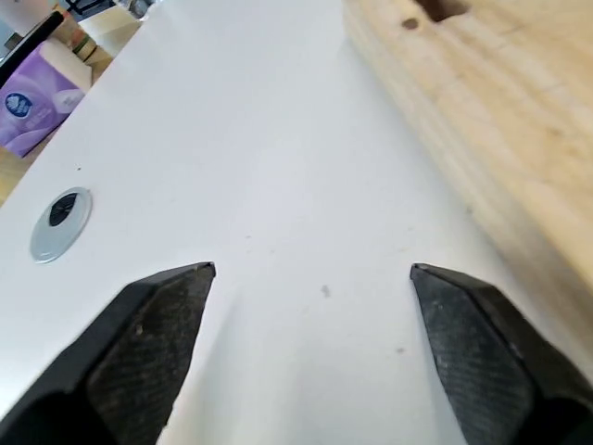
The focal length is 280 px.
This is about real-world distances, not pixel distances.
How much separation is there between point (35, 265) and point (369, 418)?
0.766 ft

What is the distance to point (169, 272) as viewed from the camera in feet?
0.282

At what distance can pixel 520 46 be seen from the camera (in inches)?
3.91

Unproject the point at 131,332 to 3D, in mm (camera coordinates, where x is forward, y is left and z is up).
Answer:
(58, 36, -18)

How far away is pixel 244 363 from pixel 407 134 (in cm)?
12.0

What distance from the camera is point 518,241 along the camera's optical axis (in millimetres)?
85

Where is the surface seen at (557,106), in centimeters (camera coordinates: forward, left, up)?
(8.5, -7.7, 4.3)

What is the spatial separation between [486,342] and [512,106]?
77 mm

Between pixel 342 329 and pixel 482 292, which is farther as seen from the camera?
pixel 342 329

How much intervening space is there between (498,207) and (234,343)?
0.352 feet

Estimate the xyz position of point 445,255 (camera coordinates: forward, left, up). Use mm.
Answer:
(102, -50, -4)

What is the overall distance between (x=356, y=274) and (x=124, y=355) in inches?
3.12

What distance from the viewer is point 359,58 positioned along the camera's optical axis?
0.162 metres

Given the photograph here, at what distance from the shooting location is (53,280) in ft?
0.582

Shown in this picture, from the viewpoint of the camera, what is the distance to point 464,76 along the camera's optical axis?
0.101m

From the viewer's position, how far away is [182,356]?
7.7 centimetres

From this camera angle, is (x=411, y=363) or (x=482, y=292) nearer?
(x=482, y=292)

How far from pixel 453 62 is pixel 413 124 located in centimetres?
2.5

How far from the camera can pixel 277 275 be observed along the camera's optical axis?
0.405 feet

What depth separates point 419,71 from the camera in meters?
0.111

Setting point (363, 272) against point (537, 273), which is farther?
point (363, 272)
